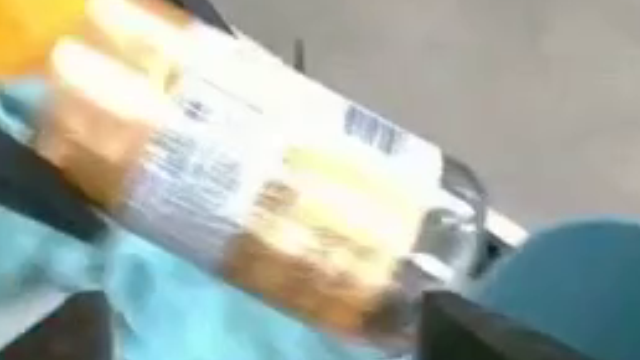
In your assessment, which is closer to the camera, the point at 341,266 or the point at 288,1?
the point at 341,266

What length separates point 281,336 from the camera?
0.431 m

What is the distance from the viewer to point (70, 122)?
18.9 centimetres

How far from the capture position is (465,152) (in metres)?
1.600

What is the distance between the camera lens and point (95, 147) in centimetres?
19.1

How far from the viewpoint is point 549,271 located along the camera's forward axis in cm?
36.3

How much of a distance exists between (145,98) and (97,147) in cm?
1.7

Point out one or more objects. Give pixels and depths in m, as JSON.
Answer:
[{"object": "held jar", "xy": [256, 184], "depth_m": 0.194}]

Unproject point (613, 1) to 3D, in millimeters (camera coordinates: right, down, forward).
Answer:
(620, -384, 1838)

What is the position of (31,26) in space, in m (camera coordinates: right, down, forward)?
(-0.207, -0.110, 0.553)

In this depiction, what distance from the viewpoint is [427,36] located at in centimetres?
177.5

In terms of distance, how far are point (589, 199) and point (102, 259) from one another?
1264 millimetres

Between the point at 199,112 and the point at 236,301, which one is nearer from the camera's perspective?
the point at 199,112

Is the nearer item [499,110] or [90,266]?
[90,266]

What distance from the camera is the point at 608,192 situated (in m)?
1.554

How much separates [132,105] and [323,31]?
1.618 meters

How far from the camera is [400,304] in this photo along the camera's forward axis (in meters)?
0.201

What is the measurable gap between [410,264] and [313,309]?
27 millimetres
